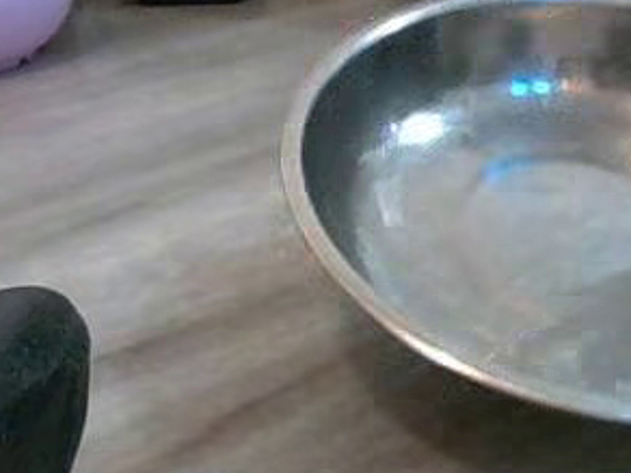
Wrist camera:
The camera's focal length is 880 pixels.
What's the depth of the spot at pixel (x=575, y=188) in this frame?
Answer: Maybe 25.8 centimeters.
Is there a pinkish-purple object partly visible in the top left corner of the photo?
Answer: Yes, a pinkish-purple object is partly visible in the top left corner.
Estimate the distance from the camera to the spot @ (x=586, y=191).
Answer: It's 25.8 centimeters away.
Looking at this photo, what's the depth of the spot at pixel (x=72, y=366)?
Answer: I'd say 9.3 centimeters.
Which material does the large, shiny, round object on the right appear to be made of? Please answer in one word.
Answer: Metal
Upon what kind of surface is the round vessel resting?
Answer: A surface with a wood-grain pattern
